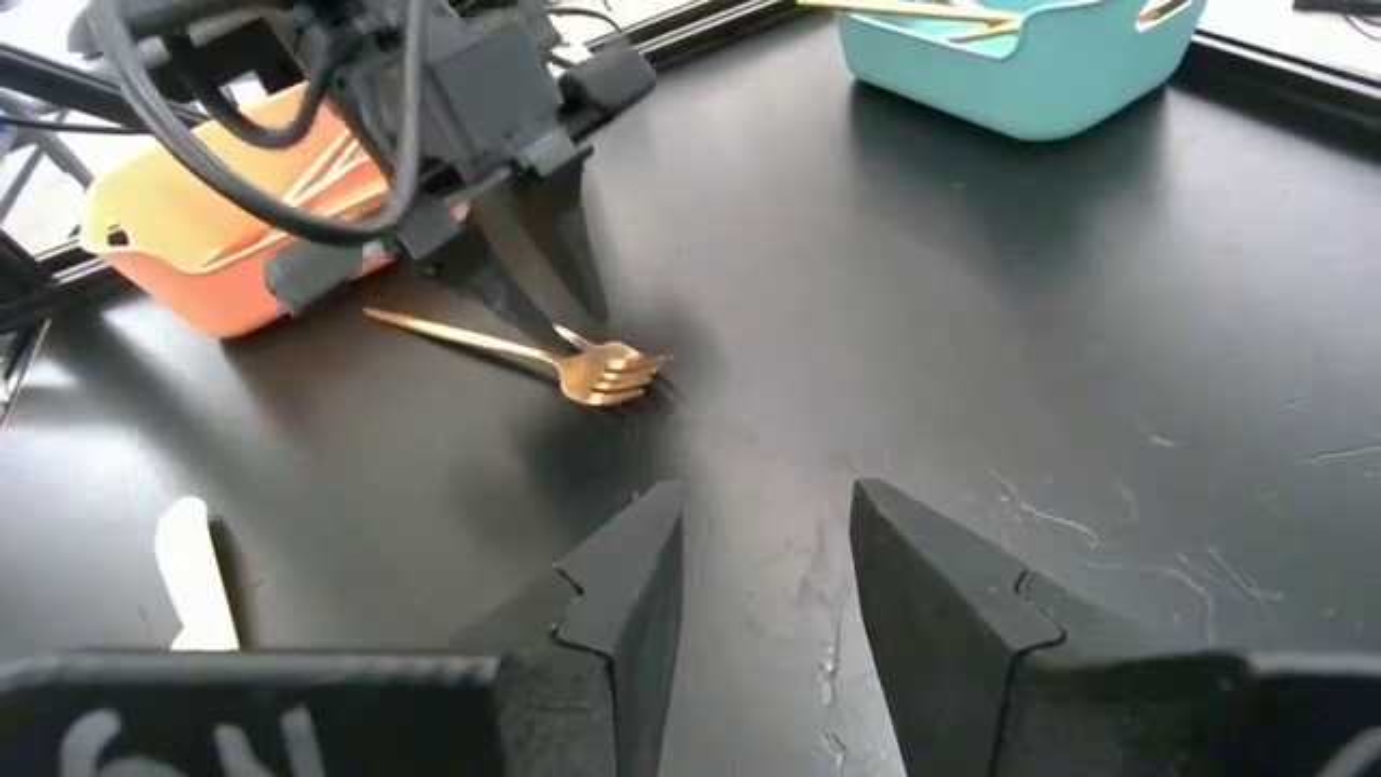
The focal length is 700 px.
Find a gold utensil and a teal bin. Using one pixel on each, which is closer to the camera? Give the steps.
Gold utensil: at (607, 378), depth ≈ 31.9 cm
Teal bin: at (1038, 83), depth ≈ 36.2 cm
Depths: 31.9 < 36.2
Closer to the camera: gold utensil
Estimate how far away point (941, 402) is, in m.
0.286
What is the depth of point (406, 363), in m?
0.376
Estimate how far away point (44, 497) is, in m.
0.362
